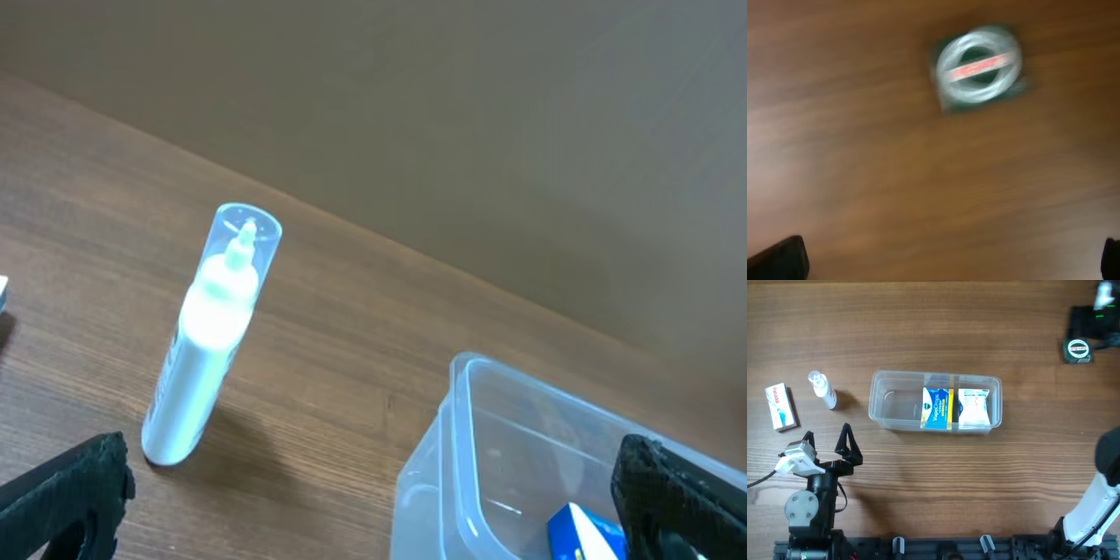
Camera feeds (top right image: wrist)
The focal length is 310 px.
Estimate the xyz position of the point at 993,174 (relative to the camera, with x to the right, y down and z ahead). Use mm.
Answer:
(57, 33, 290)

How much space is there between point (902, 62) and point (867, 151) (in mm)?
87

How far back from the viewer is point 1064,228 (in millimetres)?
294

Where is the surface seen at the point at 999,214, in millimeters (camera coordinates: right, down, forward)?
(65, 72, 294)

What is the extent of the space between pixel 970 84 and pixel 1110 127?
0.145 m

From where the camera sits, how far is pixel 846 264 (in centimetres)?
30.6

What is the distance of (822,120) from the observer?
11.42 inches

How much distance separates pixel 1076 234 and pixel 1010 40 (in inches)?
7.88

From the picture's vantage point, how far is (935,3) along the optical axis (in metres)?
0.273

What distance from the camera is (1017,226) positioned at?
0.969 ft

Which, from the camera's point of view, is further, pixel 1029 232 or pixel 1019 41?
pixel 1029 232

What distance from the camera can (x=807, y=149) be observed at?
0.294 meters

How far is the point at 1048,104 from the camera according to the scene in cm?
27.9

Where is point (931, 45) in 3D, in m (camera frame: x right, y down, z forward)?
(-0.001, -0.085, 0.278)

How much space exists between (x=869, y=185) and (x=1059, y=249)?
0.197 meters

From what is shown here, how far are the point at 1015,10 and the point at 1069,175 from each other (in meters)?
0.162

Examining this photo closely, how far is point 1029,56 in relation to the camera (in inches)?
10.82

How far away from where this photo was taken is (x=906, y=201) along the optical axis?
29.6 cm

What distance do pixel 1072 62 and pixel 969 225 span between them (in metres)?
0.182

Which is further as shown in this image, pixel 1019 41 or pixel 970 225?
pixel 970 225
